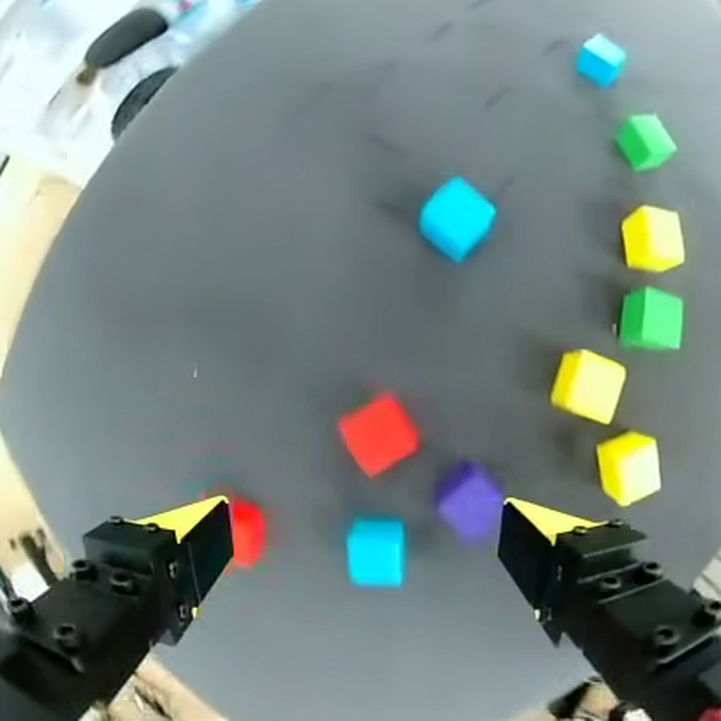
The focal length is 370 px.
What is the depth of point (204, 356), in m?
0.245
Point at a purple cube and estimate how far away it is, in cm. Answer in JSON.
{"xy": [468, 500], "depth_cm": 18.3}
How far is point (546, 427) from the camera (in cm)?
20.3
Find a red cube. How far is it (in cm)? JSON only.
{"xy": [379, 436], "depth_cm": 19.3}
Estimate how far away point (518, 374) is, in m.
0.206
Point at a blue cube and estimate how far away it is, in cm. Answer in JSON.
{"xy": [376, 550], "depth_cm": 17.8}
